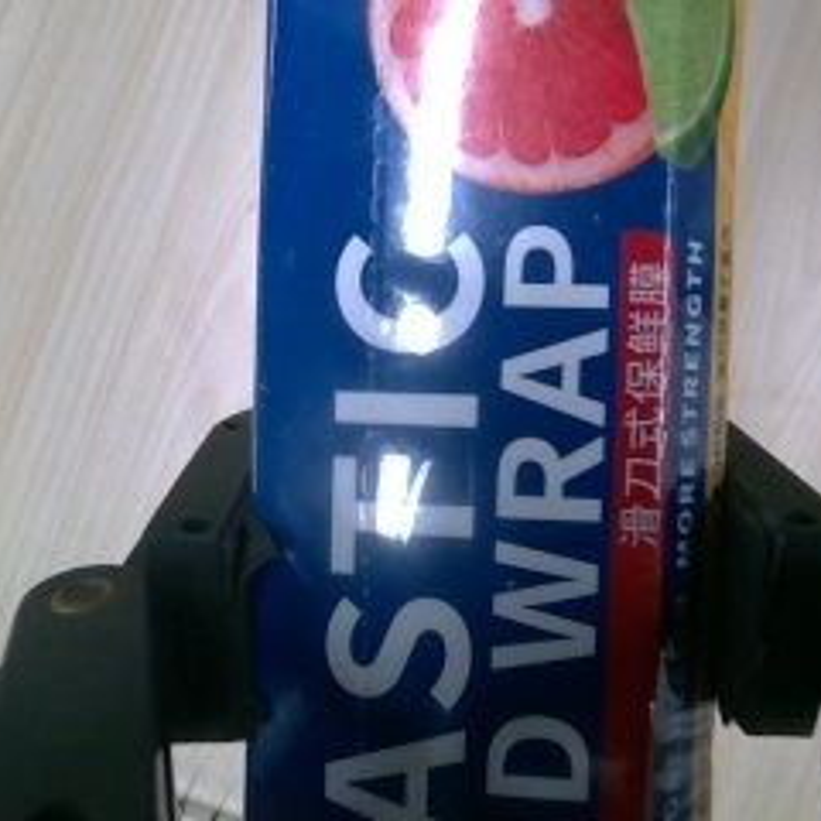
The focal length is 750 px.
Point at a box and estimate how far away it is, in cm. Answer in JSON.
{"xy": [501, 138], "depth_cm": 7.1}
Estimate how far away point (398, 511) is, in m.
0.072
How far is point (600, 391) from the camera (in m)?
0.070
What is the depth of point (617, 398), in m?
0.070
